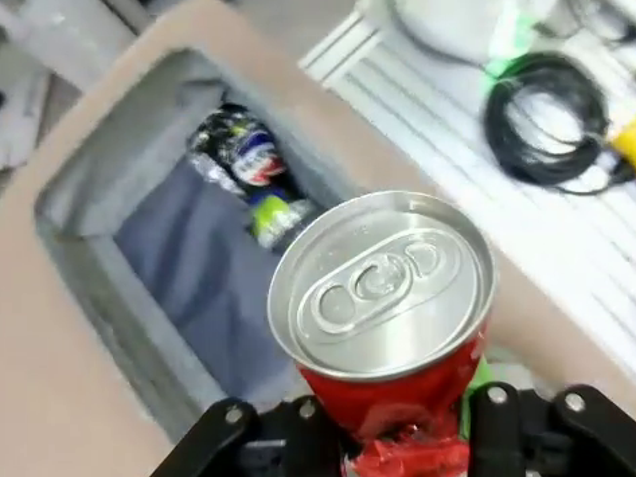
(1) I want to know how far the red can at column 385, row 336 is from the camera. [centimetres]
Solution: I'd say 9.4 cm.
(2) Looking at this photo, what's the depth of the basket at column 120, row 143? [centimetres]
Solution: Maybe 41.5 cm.
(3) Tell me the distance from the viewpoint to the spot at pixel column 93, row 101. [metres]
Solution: 0.498 m or so.
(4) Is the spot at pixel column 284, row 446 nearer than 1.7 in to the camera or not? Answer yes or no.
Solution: No
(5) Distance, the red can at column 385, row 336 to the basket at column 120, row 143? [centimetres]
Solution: Straight line: 38.9 cm.
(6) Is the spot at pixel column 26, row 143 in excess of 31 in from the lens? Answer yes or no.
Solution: Yes
